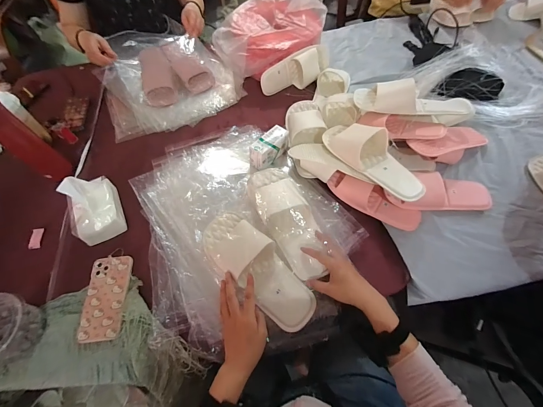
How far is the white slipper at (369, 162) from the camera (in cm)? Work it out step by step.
Opposite edges: (326, 130), (424, 195)
True span parallel to the image plane ~ 26.6 cm
Span in pixels = sqrt((424 - 326)**2 + (195 - 130)**2) = 118 px
Focal length ~ 260 px
Depth = focal length * true span / span in pixels = 260 * 26.6 / 118 = 58.6 cm
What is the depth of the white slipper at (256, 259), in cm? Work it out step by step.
Opposite edges: (212, 220), (310, 318)
True span parallel to the image plane ~ 27.1 cm
Span in pixels = sqrt((310 - 212)**2 + (318 - 220)**2) = 139 px
Depth = focal length * true span / span in pixels = 260 * 27.1 / 139 = 50.7 cm
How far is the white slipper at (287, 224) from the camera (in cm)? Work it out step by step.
Opposite edges: (263, 170), (319, 277)
True span parallel to the image plane ~ 25.7 cm
Span in pixels = sqrt((319 - 263)**2 + (277 - 170)**2) = 121 px
Depth = focal length * true span / span in pixels = 260 * 25.7 / 121 = 55.2 cm
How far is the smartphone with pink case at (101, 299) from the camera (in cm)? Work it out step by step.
Opposite edges: (111, 255), (93, 342)
True span parallel to the image plane ~ 18.0 cm
Span in pixels = sqrt((111 - 93)**2 + (342 - 255)**2) = 89 px
Depth = focal length * true span / span in pixels = 260 * 18.0 / 89 = 52.6 cm
